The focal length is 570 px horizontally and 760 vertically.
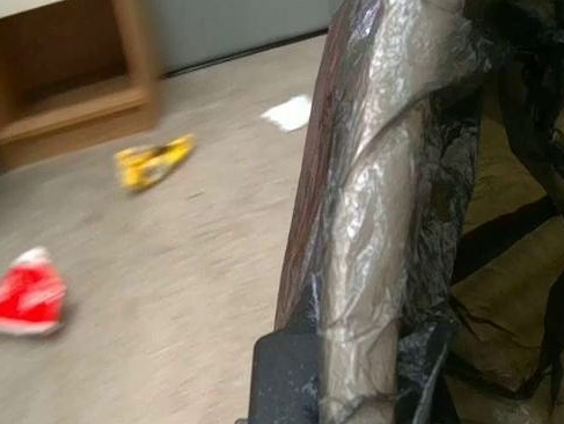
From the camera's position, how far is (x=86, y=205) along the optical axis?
1.101 meters

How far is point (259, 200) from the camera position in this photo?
1009 millimetres

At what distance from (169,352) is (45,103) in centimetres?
83.0

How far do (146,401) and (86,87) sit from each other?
0.878m

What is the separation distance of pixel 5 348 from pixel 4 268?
0.631 ft

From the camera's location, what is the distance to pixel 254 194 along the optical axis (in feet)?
3.387

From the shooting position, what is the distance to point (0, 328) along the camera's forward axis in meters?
0.859

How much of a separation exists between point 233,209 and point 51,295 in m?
0.320

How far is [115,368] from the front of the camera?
0.763m

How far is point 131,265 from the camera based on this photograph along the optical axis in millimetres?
932

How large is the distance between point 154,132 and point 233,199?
1.170 feet

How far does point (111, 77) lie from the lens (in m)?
1.454

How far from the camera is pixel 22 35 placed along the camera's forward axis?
4.726 feet

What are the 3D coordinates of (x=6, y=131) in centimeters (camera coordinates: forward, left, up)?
(130.9, 63.2, 13.6)

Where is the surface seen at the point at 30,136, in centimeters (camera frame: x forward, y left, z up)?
(131.5, 57.8, 12.9)

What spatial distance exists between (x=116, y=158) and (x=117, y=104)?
0.157 meters

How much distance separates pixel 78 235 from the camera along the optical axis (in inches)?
40.27

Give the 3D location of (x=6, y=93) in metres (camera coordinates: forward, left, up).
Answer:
(1.342, 0.645, 0.206)
